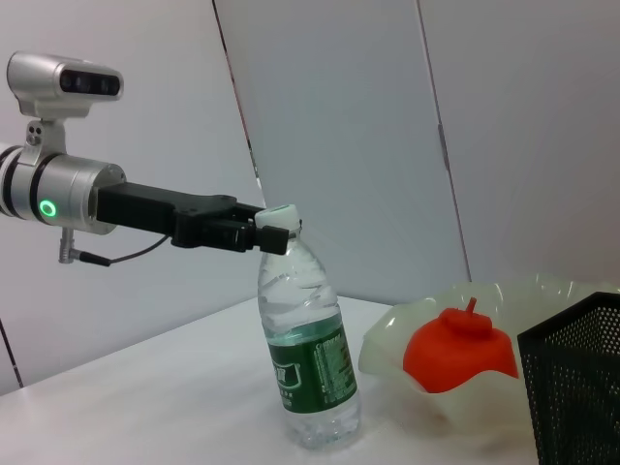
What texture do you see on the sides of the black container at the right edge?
A mesh of small holes
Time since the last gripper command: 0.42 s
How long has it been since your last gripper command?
It has been 0.42 s since my last gripper command.
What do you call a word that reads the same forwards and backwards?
A palindrome
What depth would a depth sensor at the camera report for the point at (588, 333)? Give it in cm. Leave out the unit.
32.9
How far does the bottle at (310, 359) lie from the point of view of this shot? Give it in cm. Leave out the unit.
42.3
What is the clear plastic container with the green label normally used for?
Holding drinking water
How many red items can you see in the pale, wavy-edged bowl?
Just one
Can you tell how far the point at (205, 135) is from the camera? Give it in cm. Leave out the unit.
90.8
